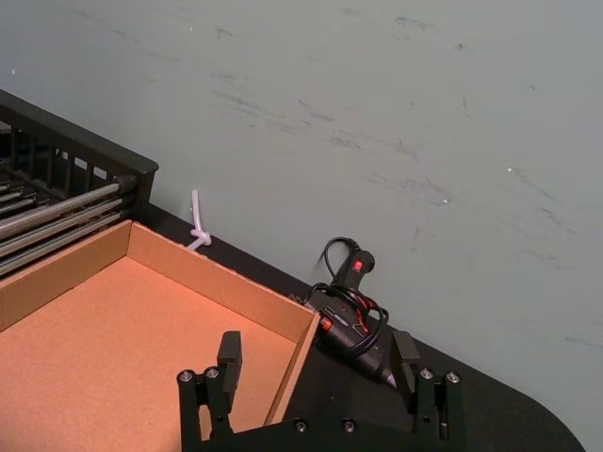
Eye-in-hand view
In this image, the depth of the spot at pixel (480,412) is roughly 34.6 centimeters.
From the look of it, the spot at pixel (57,400) is 22.5 centimeters from the camera.
The segment joining the spot at pixel (57,400) and the spot at pixel (378,25) has a length of 37.9 centimeters.
Seen from the camera, the spot at pixel (90,125) lies at a depth of 46.4 centimeters.
Measured from the camera, the spot at pixel (545,81) is 31.1 centimeters away.
The spot at pixel (378,25) lies at roughly 33.4 centimeters from the camera.
Measured point to point, the spot at pixel (90,125) and the spot at pixel (545,81) are 49.7 centimeters apart.
